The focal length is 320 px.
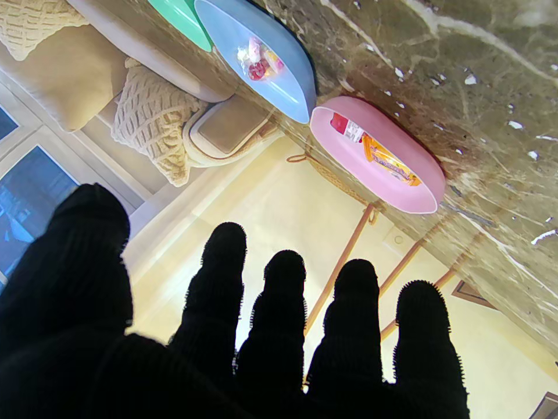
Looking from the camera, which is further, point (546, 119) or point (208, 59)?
point (208, 59)

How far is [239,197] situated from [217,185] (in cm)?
4.8

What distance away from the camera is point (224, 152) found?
0.588m

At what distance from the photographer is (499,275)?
0.380 metres

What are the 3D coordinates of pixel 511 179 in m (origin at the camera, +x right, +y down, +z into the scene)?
(0.138, -0.018, 0.205)

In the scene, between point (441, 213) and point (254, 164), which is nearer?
point (441, 213)

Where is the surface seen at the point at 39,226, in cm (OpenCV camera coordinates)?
(-42.9, 3.1, 52.4)

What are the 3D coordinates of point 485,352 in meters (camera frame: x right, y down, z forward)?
(0.320, 0.225, 0.523)

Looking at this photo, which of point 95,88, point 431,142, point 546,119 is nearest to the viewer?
point 546,119

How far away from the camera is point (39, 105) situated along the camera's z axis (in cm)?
58.4

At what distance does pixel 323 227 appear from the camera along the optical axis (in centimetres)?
61.2

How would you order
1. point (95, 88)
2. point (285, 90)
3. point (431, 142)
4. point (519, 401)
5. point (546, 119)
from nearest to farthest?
point (546, 119)
point (431, 142)
point (285, 90)
point (519, 401)
point (95, 88)

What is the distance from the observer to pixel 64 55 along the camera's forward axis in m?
0.638

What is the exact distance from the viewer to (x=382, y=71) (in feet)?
0.667

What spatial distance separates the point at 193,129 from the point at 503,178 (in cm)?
50.3

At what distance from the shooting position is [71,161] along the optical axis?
22.01 inches

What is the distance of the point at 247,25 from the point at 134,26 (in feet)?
1.620

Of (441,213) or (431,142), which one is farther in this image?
(441,213)

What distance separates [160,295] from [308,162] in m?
0.377

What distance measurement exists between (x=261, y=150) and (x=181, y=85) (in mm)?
197

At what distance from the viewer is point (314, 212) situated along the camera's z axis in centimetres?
61.9

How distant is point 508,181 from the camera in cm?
20.8

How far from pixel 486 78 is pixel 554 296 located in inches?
10.16
